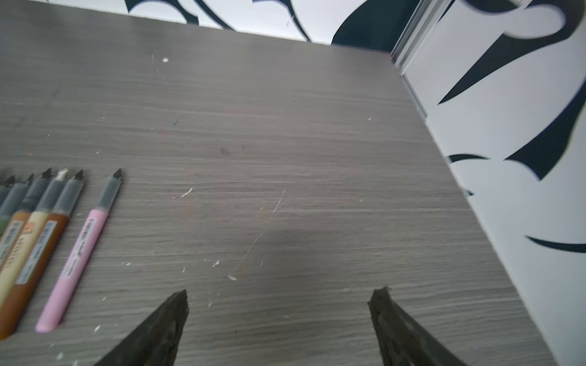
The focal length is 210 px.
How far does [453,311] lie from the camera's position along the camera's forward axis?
0.19m

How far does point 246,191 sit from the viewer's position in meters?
0.22

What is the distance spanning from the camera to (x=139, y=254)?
17.3 cm

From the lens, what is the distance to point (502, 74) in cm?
28.5

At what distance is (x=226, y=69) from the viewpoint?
315mm

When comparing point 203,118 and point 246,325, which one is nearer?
point 246,325

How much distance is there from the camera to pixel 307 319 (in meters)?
0.17

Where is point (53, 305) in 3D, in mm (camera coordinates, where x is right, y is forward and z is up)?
(-164, 147, -81)

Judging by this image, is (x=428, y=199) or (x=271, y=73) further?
(x=271, y=73)

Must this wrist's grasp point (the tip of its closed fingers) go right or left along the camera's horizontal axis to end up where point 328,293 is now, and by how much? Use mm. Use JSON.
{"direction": "right", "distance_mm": 43}

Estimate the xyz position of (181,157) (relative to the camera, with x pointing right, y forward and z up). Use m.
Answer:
(-0.109, 0.225, 0.028)

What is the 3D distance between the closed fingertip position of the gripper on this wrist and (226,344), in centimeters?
9.3

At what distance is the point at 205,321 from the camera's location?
15.7 centimetres

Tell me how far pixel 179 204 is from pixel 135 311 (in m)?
0.09

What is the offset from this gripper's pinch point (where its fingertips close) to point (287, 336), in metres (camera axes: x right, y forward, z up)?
(0.006, 0.066, -0.060)

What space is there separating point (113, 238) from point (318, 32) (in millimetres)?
468

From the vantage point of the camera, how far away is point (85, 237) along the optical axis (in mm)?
167

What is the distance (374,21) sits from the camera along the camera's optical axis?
0.41 meters

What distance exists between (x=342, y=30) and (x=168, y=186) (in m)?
0.44

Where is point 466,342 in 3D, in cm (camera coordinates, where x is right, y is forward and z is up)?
(16.2, 17.9, -12.9)

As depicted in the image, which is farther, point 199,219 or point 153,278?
point 199,219

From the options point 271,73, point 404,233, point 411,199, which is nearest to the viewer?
point 404,233

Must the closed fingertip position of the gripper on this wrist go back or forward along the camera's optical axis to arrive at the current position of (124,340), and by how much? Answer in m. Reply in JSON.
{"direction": "back", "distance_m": 0.030}

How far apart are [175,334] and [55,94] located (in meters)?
0.31

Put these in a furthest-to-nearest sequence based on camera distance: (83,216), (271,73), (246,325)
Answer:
1. (271,73)
2. (83,216)
3. (246,325)

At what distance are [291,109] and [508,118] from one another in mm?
295

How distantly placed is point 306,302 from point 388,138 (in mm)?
237
